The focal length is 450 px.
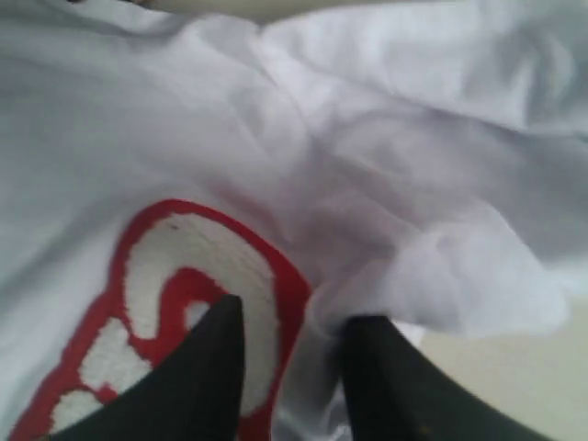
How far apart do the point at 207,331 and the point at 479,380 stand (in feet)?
0.316

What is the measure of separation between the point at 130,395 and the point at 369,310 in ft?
0.182

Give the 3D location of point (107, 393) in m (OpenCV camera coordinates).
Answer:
(-0.062, 0.064, 0.154)

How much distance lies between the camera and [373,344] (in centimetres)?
9.1

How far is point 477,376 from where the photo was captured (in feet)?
0.473

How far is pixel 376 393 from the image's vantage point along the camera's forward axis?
87 millimetres

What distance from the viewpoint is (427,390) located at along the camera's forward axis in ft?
0.245

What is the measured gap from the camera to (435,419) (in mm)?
66

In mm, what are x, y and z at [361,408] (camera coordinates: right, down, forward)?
(15, 45, 99)

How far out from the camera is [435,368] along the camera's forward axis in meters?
0.083

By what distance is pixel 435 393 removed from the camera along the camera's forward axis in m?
0.074

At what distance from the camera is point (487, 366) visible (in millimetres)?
143

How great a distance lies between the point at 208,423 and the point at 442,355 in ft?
0.299

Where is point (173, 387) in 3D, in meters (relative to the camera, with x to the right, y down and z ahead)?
(-0.020, 0.030, 0.075)

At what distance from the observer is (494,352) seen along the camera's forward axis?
14.1 centimetres

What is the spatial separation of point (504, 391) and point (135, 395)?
12.0 centimetres

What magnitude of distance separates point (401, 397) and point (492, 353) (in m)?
0.084
